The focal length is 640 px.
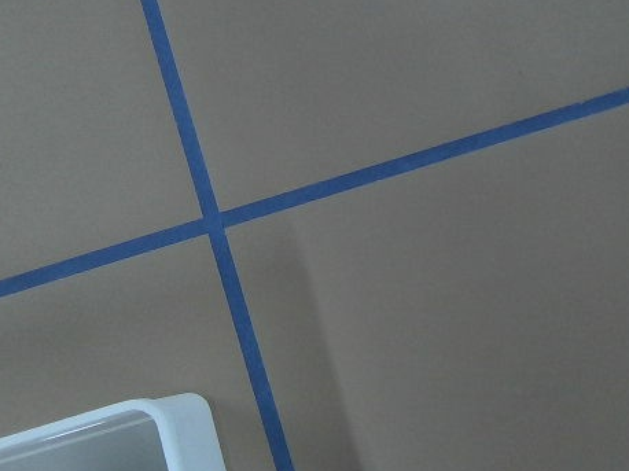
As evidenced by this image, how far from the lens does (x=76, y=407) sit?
1.262 feet

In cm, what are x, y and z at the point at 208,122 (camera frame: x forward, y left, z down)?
(39.4, 6.4, -6.9)

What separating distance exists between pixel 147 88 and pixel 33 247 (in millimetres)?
117

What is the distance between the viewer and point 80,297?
38.9cm

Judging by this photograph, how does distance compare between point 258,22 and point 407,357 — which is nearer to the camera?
point 407,357

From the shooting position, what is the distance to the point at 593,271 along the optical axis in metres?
0.36

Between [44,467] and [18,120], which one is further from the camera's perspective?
[18,120]

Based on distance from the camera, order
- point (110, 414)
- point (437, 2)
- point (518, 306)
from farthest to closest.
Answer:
1. point (437, 2)
2. point (518, 306)
3. point (110, 414)

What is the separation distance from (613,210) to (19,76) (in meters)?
0.37

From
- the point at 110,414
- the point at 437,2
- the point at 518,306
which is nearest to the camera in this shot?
the point at 110,414

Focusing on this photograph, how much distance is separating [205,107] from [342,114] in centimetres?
8.4

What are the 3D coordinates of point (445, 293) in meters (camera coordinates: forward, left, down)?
(0.371, -0.077, 0.034)

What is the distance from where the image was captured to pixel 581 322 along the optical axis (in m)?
0.36

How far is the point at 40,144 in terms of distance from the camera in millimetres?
401

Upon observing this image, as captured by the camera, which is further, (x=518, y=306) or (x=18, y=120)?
(x=18, y=120)

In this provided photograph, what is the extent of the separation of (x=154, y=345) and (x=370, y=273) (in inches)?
5.23

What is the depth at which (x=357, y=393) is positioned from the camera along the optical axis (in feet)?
1.21

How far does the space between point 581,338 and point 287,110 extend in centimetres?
22.1

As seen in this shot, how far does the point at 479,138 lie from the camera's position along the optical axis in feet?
1.24

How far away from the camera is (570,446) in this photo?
0.36 metres

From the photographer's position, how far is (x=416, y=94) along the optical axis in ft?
1.26

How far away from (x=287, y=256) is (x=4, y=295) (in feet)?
0.56

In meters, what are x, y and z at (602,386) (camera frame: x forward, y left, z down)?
(0.358, -0.166, 0.087)
